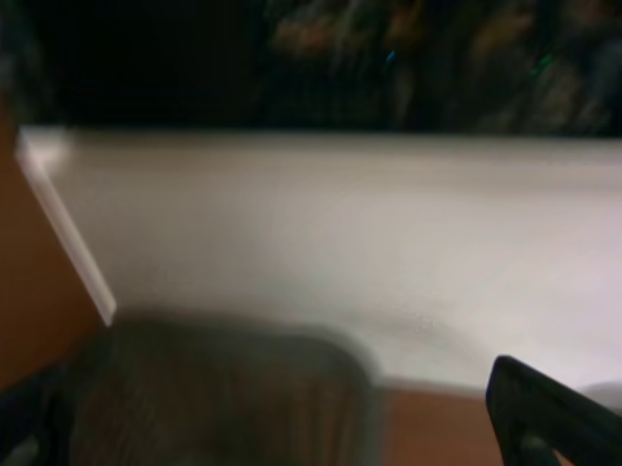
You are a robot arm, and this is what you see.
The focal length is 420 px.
the grey basket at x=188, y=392 target offset from the gripper tips: 10.7 centimetres left; 29.4 centimetres down; 27.2 centimetres forward
